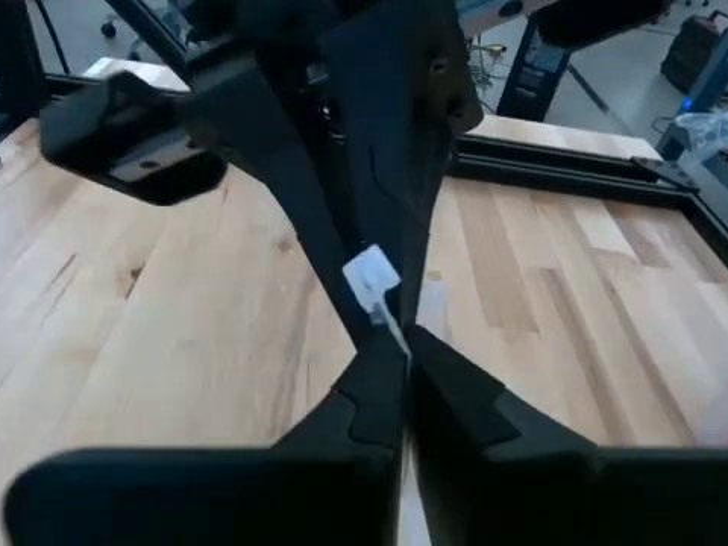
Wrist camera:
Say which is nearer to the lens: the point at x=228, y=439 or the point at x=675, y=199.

The point at x=228, y=439

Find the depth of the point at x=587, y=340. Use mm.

385 mm

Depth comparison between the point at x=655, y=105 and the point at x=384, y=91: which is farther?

The point at x=655, y=105

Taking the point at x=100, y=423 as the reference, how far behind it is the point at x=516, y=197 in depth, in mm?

261 mm

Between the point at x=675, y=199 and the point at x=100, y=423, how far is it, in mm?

608 mm

